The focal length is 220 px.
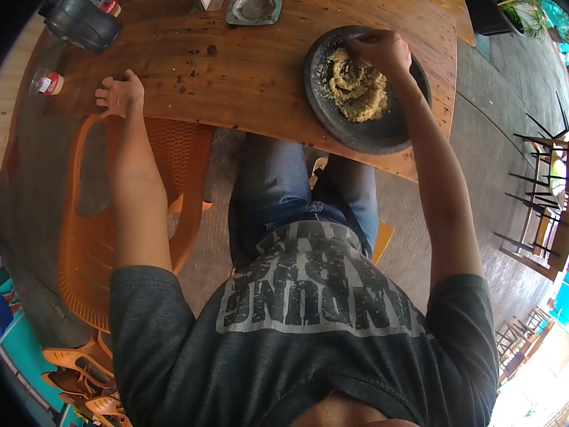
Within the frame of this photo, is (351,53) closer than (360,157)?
Yes

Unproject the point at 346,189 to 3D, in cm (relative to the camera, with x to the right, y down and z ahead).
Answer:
(14.6, -5.7, 50.1)

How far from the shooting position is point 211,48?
1.032ft

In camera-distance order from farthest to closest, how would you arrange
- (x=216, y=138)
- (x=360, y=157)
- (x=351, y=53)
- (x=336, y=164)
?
(x=216, y=138)
(x=336, y=164)
(x=360, y=157)
(x=351, y=53)

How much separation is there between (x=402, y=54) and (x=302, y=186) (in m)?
0.339

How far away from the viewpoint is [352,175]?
19.91 inches

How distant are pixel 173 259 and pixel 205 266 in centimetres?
54.0

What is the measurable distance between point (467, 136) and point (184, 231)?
1.505 m

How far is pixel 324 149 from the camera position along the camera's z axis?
38.7 cm

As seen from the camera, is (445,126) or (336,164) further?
(336,164)

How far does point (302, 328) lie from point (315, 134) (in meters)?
0.319

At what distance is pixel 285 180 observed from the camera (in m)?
0.463

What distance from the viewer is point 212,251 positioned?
3.300ft

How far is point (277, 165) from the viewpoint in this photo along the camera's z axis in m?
0.469

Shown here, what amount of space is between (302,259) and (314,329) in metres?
0.087

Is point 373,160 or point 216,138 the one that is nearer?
point 373,160

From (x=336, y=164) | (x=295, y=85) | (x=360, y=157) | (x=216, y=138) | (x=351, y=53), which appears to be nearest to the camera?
(x=351, y=53)

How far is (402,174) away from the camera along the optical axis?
1.331 feet

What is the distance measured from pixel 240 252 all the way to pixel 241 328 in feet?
0.846

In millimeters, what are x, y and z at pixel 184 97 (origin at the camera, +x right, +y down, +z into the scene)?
(-190, -214, 337)

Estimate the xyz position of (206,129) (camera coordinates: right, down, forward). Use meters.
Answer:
(-0.193, -0.203, 0.480)

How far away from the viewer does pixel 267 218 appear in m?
0.449

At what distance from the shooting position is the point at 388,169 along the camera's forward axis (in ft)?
1.320
